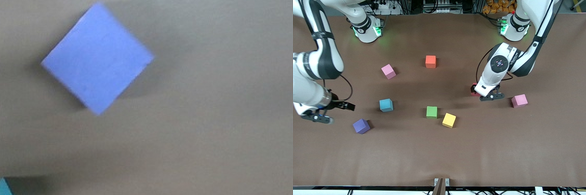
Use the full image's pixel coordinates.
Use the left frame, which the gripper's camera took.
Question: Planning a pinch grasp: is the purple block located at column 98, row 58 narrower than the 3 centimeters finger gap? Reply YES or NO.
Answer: NO

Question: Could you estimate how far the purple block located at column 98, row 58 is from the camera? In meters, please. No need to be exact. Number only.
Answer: 0.29

